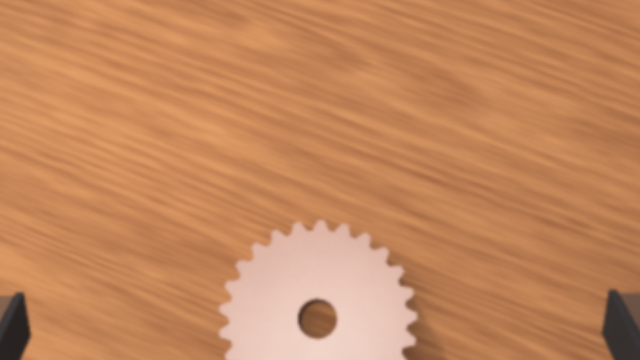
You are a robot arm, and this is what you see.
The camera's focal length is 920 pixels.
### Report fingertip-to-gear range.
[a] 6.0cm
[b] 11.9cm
a

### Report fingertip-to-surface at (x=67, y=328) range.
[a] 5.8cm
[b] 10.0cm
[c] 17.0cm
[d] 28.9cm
b

